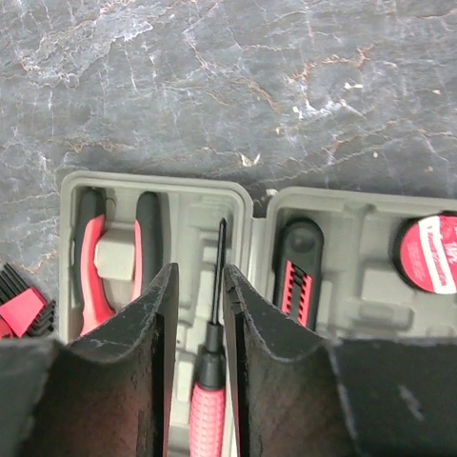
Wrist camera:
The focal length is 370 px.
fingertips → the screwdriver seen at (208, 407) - 0.125 m
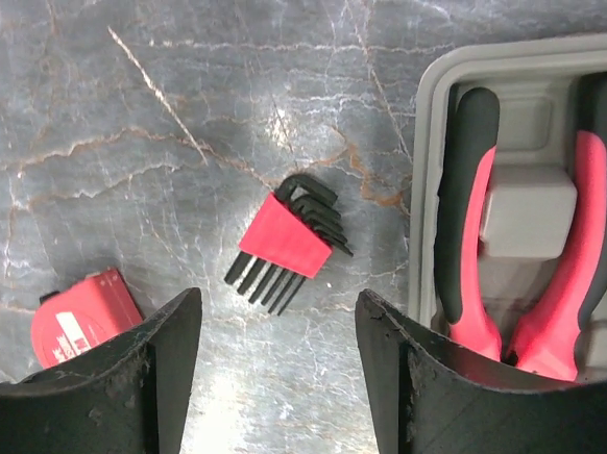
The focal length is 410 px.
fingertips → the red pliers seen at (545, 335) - 0.094 m
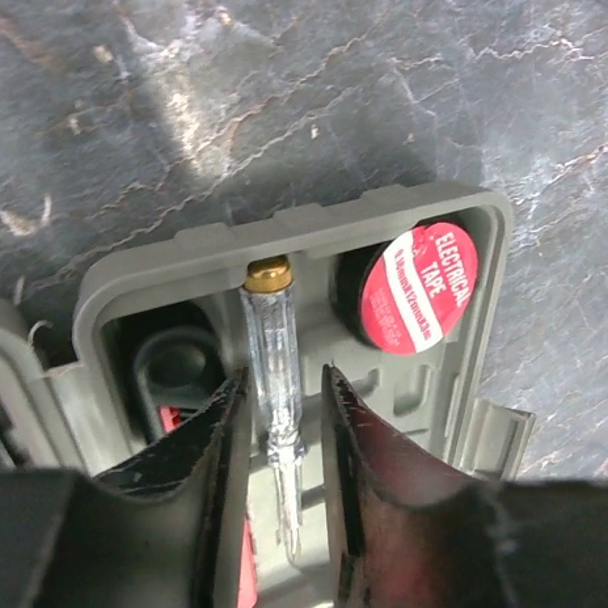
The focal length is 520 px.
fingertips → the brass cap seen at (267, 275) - 0.038 m
